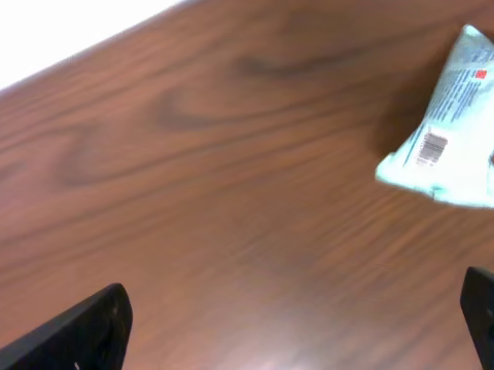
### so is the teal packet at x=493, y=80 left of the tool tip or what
No.

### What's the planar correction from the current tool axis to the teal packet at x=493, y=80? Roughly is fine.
5 inches right, 2 inches up.

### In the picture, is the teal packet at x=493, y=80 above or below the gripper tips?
Above.

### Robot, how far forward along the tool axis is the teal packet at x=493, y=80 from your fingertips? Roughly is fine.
5 inches.

